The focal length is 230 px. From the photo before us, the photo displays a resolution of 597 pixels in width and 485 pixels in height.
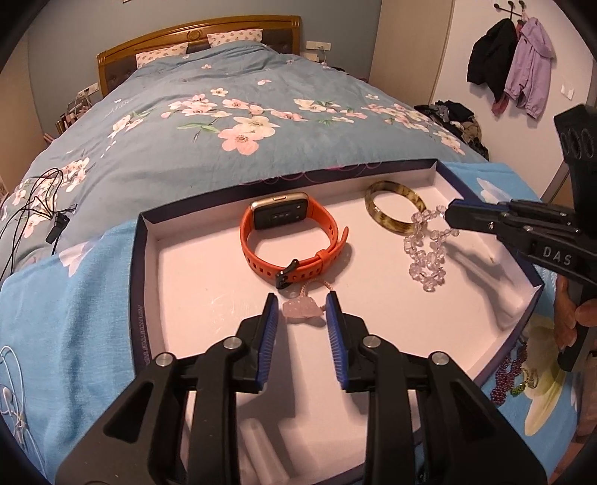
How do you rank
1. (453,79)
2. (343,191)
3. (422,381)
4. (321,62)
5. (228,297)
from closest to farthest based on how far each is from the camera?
(422,381) < (228,297) < (343,191) < (453,79) < (321,62)

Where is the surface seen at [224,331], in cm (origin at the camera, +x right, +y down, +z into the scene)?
(-4.4, 5.3, 12.1)

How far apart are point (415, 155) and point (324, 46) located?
6.694 feet

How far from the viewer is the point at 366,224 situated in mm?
183

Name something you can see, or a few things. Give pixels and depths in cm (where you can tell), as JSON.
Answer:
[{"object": "crystal bracelet", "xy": [427, 247]}, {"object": "watch", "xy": [289, 238], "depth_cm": 16.7}, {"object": "pink pendant", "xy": [301, 310], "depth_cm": 12.8}]

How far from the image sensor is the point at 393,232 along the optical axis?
18.0 cm

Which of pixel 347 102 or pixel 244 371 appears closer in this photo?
pixel 244 371

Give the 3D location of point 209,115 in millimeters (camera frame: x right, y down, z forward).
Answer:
(-192, -260, 400)

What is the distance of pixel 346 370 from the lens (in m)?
0.068

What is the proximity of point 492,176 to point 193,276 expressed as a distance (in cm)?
46.0

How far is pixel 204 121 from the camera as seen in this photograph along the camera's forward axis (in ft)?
1.245

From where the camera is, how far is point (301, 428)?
9.0cm

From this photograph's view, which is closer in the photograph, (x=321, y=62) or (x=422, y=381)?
(x=422, y=381)

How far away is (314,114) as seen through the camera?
54.7 centimetres

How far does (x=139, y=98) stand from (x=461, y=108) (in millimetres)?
1851

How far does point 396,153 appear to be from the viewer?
1.424 ft

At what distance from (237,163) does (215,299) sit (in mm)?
258

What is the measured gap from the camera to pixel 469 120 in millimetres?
1105
